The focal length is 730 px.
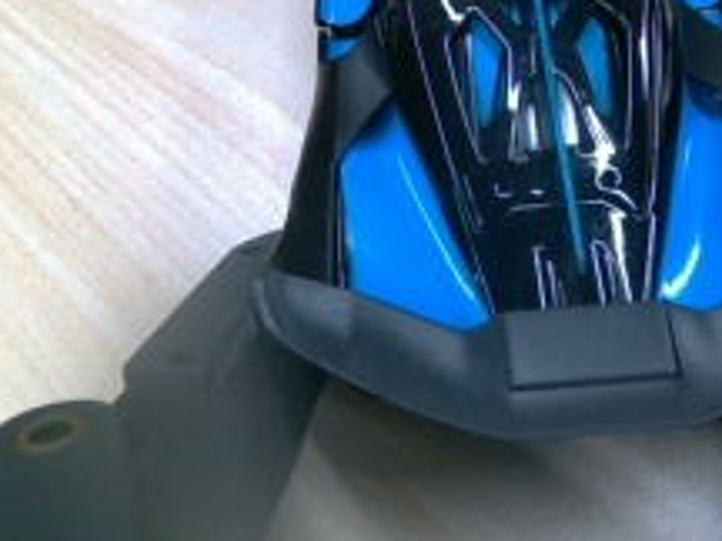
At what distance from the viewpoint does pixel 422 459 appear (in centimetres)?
10.1

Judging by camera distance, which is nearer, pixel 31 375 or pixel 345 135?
pixel 345 135

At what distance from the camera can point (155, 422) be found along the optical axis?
68mm

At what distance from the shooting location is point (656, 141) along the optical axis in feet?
0.244

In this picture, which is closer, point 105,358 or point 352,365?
point 352,365

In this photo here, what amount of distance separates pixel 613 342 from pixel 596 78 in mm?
33

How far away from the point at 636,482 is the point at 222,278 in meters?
0.059

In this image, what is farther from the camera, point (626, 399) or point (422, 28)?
point (422, 28)

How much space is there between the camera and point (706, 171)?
7.3cm

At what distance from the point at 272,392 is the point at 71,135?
0.266ft

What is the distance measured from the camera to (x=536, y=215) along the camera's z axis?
0.240ft

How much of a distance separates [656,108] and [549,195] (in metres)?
0.017

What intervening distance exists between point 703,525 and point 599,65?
0.060 meters

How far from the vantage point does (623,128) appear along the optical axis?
7.5 centimetres

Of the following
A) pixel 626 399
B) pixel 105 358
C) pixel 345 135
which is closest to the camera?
pixel 626 399

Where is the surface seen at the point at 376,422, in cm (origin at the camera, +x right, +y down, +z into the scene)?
(0.3, 2.1, 10.4)

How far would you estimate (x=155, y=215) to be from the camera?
12.7 cm

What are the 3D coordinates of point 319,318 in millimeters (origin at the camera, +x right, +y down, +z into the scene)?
(-3, 4, 67)

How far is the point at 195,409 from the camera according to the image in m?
0.067

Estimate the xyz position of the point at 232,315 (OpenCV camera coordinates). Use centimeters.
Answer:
(-1.2, 0.4, 7.6)

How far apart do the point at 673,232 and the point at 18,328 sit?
3.86 inches

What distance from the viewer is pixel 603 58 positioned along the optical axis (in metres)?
0.078

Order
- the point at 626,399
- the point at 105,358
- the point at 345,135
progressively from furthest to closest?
the point at 105,358 > the point at 345,135 > the point at 626,399
